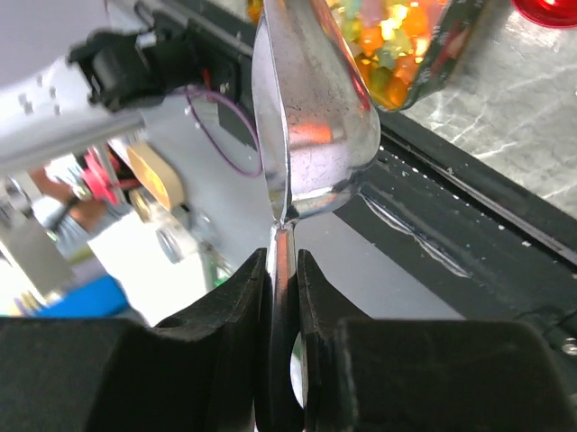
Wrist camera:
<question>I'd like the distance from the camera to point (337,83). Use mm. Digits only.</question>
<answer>108</answer>
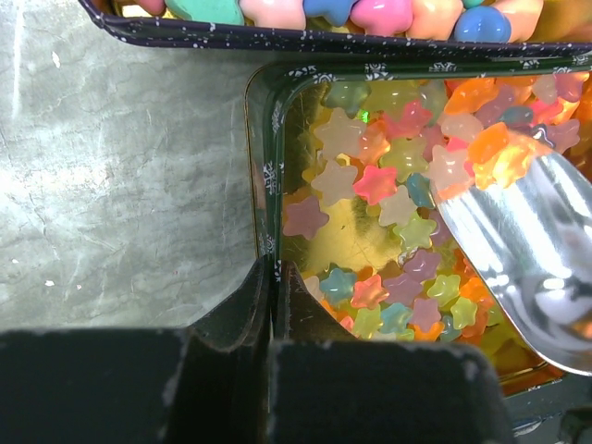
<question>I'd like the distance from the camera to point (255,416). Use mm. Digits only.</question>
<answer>69</answer>
